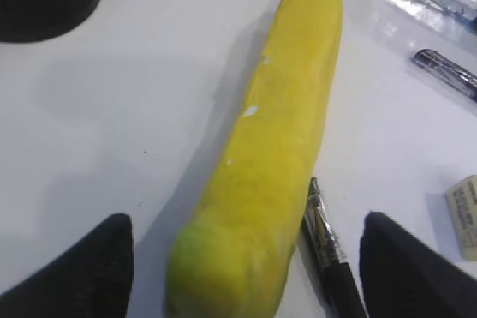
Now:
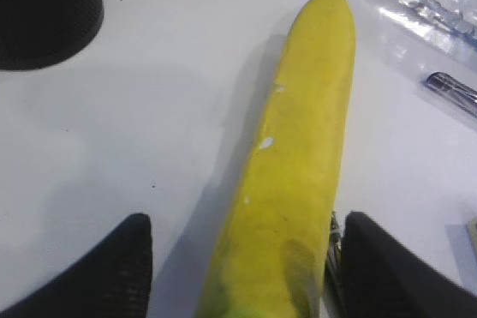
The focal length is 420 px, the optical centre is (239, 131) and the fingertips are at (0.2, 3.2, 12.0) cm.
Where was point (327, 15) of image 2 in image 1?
out of view
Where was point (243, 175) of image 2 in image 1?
[228, 139]
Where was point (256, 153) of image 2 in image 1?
[241, 120]
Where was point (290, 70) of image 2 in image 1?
[277, 43]
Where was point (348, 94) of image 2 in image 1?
[333, 66]
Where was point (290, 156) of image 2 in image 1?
[273, 122]
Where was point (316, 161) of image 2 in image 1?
[297, 127]
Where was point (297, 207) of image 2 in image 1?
[276, 167]
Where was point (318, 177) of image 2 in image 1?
[299, 141]
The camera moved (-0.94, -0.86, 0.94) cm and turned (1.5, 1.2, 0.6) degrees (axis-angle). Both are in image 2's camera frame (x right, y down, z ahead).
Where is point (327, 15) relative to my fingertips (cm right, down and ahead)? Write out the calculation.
Match in image 1: out of view, so can't triangulate
Depth ~ 19.6 cm
Right of the camera = (x - centre x) * depth / focal length = (327 - 239) * 19.6 / 420 = 4.1 cm
Down from the camera = (y - centre y) * depth / focal length = (15 - 131) * 19.6 / 420 = -5.4 cm
From the fingertips = (right, down, depth) - fingertips = (4.1, -5.4, 19.6) - (0.2, 3.2, 12.0) = (3.9, -8.6, 7.6) cm
Between the fingers? no
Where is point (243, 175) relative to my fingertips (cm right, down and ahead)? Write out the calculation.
Match in image 1: (228, 139)
Lens distortion: small
With the camera's turn undone = (228, 139) rotated by (-1.5, -1.2, -0.6) degrees = (219, 150)
Parallax in y = 150 - 175 = -25 px
Pixels from centre = 150 - 131 = 19 px
Depth = (focal length * move down - pixels from centre * move ahead) / parallax = (420 * (-0.86) - 19 * 0.94) / (-25) = (-361.2 - 17.86) / (-25) = -379.06 / (-25) = 15.2 cm
Right of the camera = (x - centre x) * depth / focal length = (243 - 239) * 15.2 / 420 = 0.1 cm
Down from the camera = (y - centre y) * depth / focal length = (175 - 131) * 15.2 / 420 = 1.6 cm
From the fingertips = (right, down, depth) - fingertips = (0.1, 1.6, 15.2) - (0.2, 3.2, 12.0) = (-0.1, -1.6, 3.2) cm
Between the fingers? no
